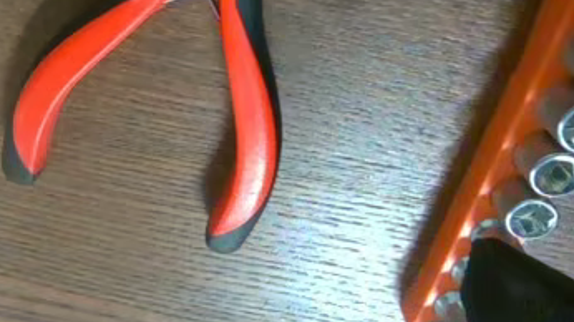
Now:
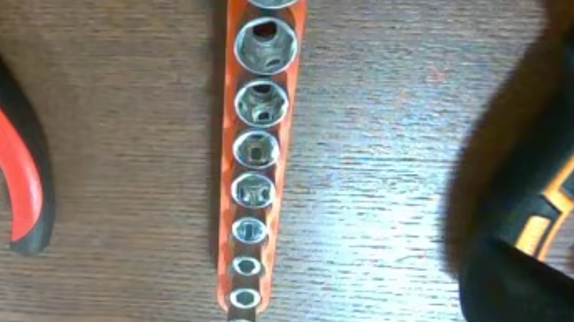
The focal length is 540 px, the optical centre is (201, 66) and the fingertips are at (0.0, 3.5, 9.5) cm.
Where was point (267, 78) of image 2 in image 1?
out of view
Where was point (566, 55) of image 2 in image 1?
out of view
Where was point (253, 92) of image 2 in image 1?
out of view
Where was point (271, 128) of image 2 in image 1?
out of view
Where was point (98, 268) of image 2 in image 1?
[270, 277]
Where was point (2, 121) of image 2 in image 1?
[257, 98]
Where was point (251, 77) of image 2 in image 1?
out of view
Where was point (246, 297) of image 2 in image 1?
out of view
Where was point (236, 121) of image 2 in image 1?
[540, 143]
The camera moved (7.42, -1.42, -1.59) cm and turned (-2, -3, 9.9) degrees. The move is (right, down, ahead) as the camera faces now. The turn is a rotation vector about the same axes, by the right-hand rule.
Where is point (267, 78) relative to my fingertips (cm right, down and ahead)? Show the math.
In image 1: out of view, so can't triangulate
Estimated depth ≈ 12.1 cm
Right of the camera = (x - centre x) · depth / focal length = (267 - 201) · 12.1 / 540 = 1.5 cm
Down from the camera = (y - centre y) · depth / focal length = (78 - 66) · 12.1 / 540 = 0.3 cm
From the fingertips = (right, down, depth) - fingertips = (1.5, 0.3, 12.1) - (0.0, 3.5, 9.5) = (1.5, -3.2, 2.6) cm
Between the fingers? no
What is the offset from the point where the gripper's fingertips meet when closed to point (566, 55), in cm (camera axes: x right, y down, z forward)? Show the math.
In image 1: out of view, so can't triangulate
Estimated depth ≈ 12.6 cm
Right of the camera = (x - centre x) · depth / focal length = (566 - 201) · 12.6 / 540 = 8.5 cm
Down from the camera = (y - centre y) · depth / focal length = (55 - 66) · 12.6 / 540 = -0.3 cm
From the fingertips = (right, down, depth) - fingertips = (8.5, -0.3, 12.6) - (0.0, 3.5, 9.5) = (8.5, -3.8, 3.1) cm
Between the fingers? no
